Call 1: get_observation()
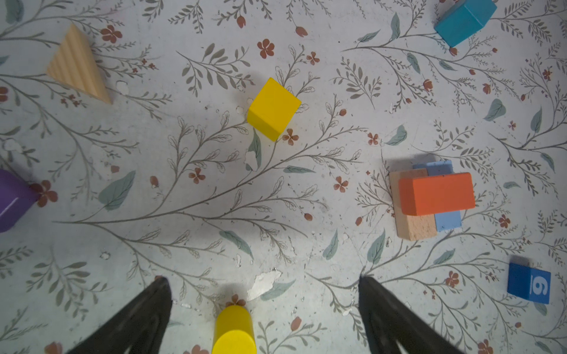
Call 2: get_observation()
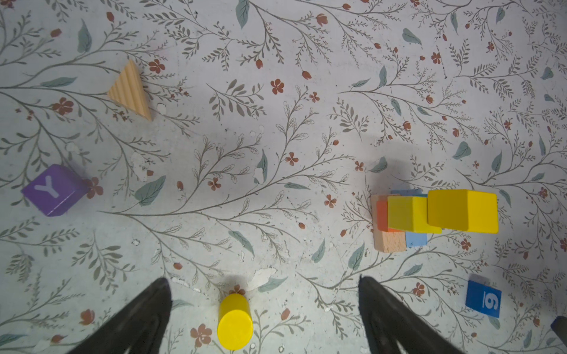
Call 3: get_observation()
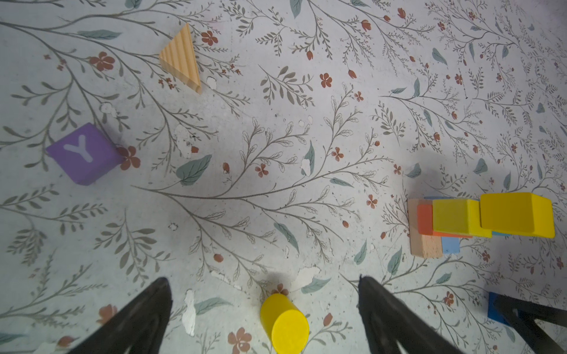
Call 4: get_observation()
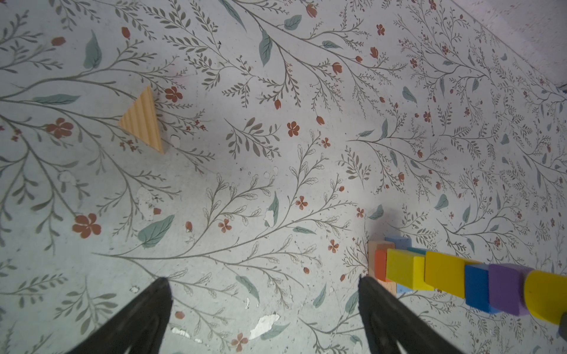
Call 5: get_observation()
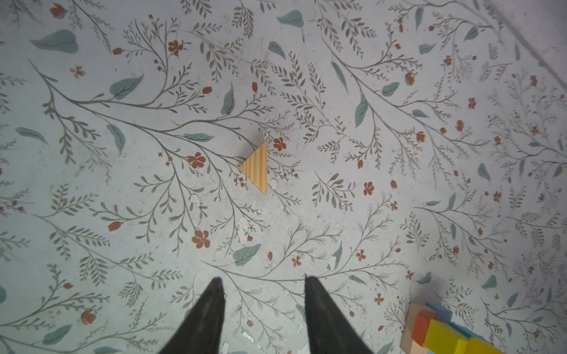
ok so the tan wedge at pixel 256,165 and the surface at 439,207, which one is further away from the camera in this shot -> the surface at 439,207
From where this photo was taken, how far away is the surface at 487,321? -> 0.306 metres
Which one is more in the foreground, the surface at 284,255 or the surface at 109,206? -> the surface at 109,206
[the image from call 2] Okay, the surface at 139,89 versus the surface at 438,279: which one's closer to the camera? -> the surface at 139,89
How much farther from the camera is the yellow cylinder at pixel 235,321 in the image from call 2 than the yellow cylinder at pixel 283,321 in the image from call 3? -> 0.022 metres
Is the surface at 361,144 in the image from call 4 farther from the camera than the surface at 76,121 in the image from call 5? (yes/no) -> yes
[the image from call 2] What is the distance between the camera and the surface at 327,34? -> 0.248 metres
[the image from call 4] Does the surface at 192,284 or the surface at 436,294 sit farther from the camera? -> the surface at 436,294
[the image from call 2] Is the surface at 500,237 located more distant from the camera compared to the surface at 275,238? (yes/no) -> yes
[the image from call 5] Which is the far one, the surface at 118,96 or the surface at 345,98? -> the surface at 345,98
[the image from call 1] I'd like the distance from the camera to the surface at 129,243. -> 0.154 metres
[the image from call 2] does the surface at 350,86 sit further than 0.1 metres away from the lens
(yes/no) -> yes
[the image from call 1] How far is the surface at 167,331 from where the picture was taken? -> 0.154 metres
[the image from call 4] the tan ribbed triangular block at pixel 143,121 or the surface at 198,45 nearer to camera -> the tan ribbed triangular block at pixel 143,121
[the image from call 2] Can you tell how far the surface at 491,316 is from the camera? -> 0.233 metres
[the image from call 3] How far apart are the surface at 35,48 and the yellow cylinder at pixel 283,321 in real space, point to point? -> 0.265 metres
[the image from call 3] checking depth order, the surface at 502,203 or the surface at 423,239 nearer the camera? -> the surface at 502,203
